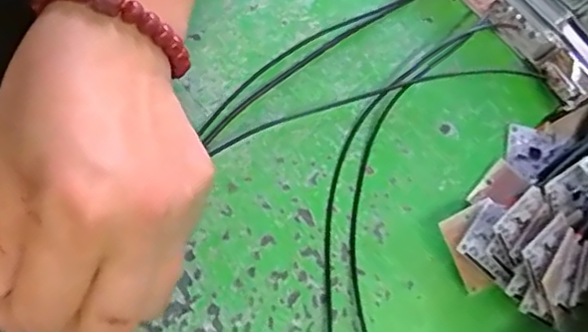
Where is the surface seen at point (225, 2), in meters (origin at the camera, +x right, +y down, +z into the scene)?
(-0.033, -0.078, 0.283)

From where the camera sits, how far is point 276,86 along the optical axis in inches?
11.15

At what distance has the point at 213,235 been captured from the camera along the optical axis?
261 mm

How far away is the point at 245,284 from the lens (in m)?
0.259

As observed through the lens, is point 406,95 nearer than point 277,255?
No

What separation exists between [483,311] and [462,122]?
8.0 cm

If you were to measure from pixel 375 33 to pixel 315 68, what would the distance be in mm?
35

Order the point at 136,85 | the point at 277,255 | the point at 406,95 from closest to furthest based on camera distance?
the point at 136,85, the point at 277,255, the point at 406,95

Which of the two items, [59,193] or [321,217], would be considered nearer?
[59,193]

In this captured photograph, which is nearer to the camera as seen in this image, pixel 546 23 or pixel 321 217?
pixel 321 217

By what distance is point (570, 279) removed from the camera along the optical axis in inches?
10.24

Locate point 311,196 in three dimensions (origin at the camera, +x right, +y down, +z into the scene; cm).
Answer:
(0.6, 1.2, 27.3)

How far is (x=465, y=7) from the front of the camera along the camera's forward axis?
1.001 ft

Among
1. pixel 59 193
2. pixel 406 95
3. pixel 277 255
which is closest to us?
pixel 59 193

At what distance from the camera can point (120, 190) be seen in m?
0.184

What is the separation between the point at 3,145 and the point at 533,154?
225 mm

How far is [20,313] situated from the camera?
0.613 ft

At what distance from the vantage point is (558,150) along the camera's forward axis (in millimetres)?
297

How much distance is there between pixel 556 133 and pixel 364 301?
117 mm

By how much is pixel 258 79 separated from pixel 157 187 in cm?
10.0

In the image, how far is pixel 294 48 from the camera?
0.286 meters

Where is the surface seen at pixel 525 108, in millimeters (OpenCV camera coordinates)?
(102, -28, 298)
